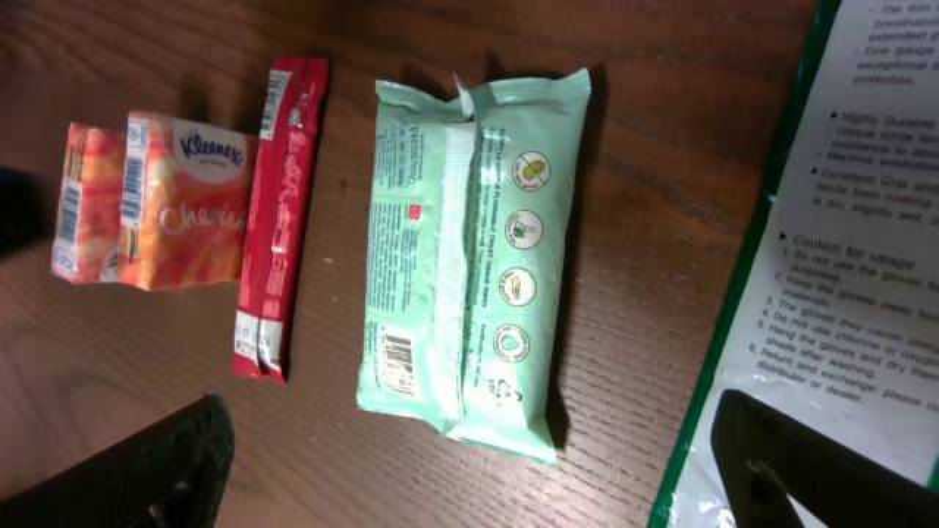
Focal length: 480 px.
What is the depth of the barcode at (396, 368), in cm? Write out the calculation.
True size ≈ 2.4 cm
Edge pixels: (392, 329), (399, 392)
Size in pixels = √((399 - 392)² + (392 - 329)²) = 63 px
Depth = focal length · true size / size in pixels = 480 · 2.4 / 63 = 18.3 cm
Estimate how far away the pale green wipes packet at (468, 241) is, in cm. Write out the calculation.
True size ≈ 12.6 cm
Edge pixels: (451, 435), (483, 85)
Size in pixels = √((483 - 451)² + (435 - 85)²) = 351 px
Depth = focal length · true size / size in pixels = 480 · 12.6 / 351 = 17.2 cm
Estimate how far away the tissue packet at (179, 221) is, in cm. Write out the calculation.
True size ≈ 7.1 cm
Edge pixels: (171, 287), (193, 123)
Size in pixels = √((193 - 171)² + (287 - 123)²) = 165 px
Depth = focal length · true size / size in pixels = 480 · 7.1 / 165 = 20.7 cm
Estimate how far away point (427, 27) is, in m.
0.19
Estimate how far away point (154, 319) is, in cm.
28.2
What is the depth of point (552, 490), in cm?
17.3
